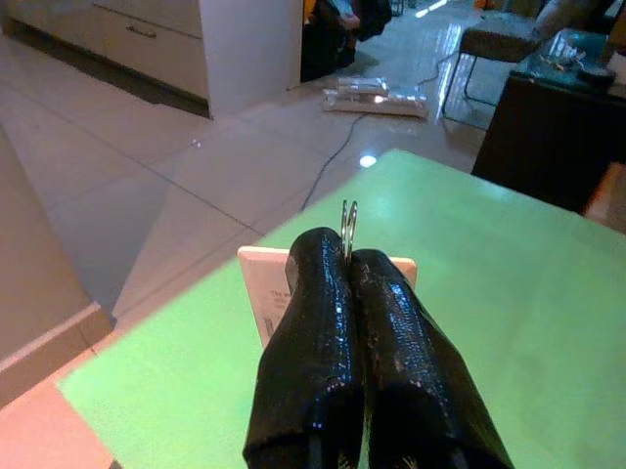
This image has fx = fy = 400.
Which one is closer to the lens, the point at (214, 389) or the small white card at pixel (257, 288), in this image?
small white card at pixel (257, 288)
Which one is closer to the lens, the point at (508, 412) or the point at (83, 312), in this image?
point at (508, 412)
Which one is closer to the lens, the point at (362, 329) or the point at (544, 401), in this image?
point at (362, 329)
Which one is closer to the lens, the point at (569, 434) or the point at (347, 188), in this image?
point at (569, 434)
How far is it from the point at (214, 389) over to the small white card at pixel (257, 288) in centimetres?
16.7
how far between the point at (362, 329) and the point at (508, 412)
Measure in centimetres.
25.0
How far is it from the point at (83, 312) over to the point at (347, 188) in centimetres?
68.8
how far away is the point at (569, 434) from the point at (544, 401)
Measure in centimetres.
2.2
